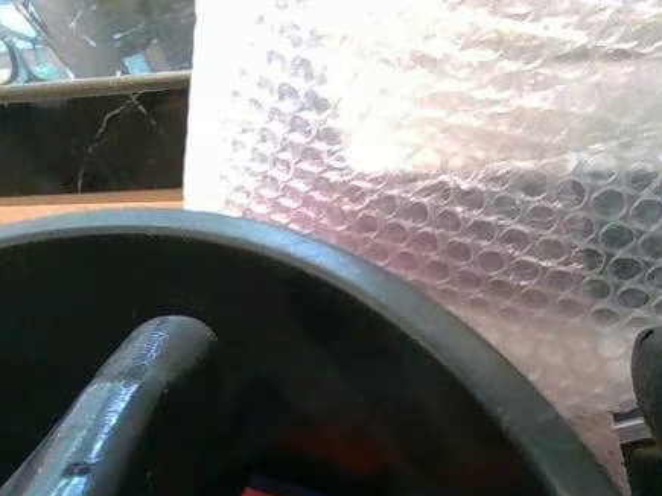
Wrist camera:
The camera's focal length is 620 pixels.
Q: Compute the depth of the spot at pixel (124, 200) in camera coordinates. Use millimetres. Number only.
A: 457
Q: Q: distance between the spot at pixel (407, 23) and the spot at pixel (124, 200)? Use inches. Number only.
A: 13.9
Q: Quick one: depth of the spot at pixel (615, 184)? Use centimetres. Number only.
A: 13.9
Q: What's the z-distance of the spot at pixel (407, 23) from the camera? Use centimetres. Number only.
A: 14.8
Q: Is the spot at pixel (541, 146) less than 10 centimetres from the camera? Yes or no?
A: no
